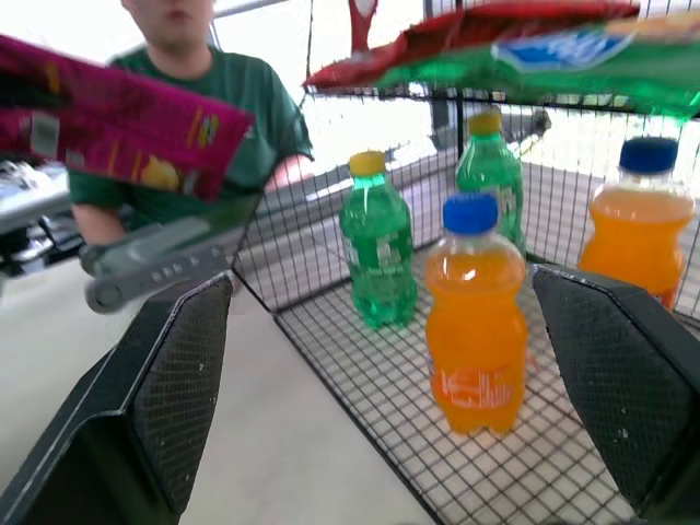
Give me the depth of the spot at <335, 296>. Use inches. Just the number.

18.3

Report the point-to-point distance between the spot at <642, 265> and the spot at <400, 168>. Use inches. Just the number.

14.7

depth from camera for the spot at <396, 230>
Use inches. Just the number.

13.9

